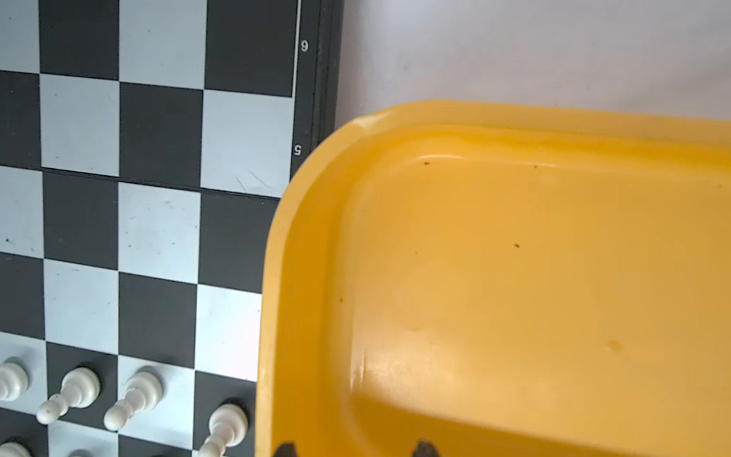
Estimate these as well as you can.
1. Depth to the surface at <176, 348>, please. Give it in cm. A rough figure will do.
About 20 cm.
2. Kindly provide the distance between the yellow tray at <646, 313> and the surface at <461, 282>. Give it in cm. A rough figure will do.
About 7 cm.
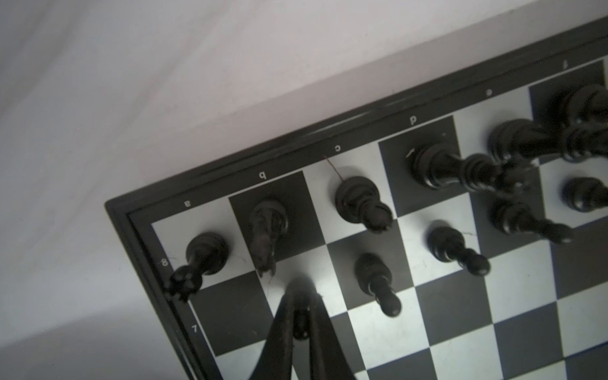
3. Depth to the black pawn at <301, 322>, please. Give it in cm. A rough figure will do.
About 9 cm.
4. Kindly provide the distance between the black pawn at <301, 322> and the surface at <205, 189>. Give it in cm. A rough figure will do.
About 7 cm.
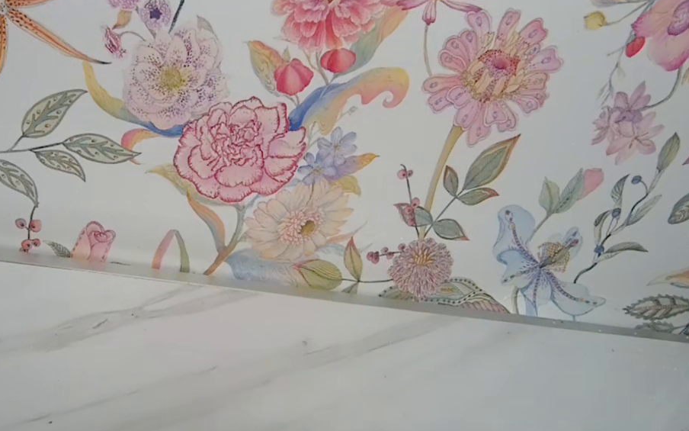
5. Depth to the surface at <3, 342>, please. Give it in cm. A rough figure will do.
About 45 cm.
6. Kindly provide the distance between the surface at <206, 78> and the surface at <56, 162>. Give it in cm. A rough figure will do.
About 20 cm.
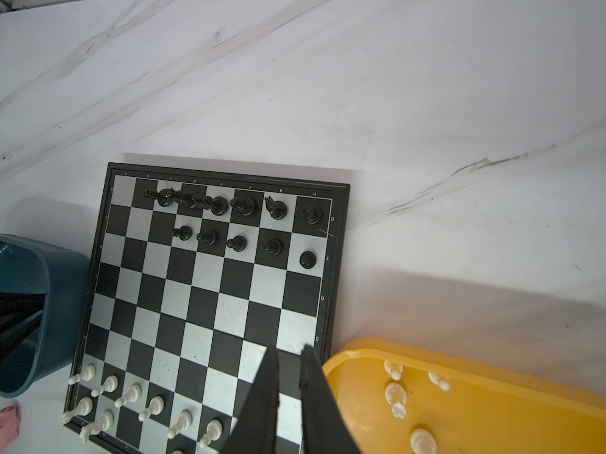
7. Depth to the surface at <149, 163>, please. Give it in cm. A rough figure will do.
About 33 cm.
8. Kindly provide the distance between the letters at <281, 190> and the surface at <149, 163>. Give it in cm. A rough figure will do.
About 20 cm.
